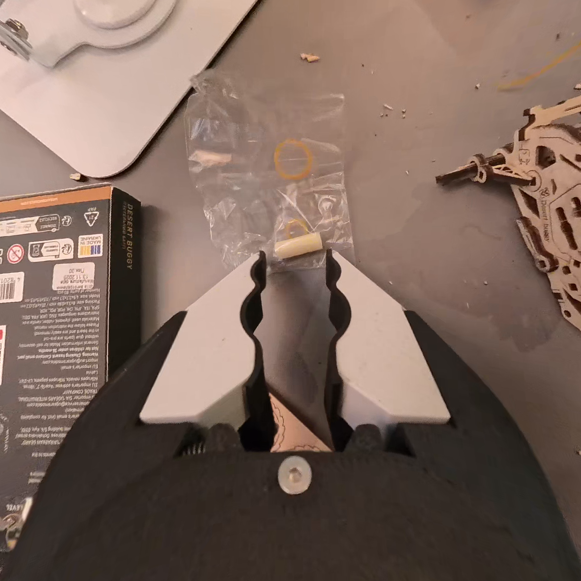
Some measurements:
Input: Is the small cream cylinder at (297,247) in excess of 0.08 m from the lens?
Output: Yes
Input: Which is further off, the black cardboard box at (39,292) or the partly built wooden model at (566,225)?
Output: The black cardboard box
Input: How far does the point at (77,432) lie from the point of view of this shot? No need to be exact.
Output: About 0.06 m
Input: If you stretched a string from the small cream cylinder at (297,247) straight to the black cardboard box at (39,292), how long would it be? No need to be exact.
Output: About 0.14 m
Input: What distance separates the point at (52,406) from the camera? No need to be exact.
Output: About 0.14 m
Input: Where along the depth axis is the point at (165,160), counting from the camera? No need to be exact.
Output: About 0.18 m
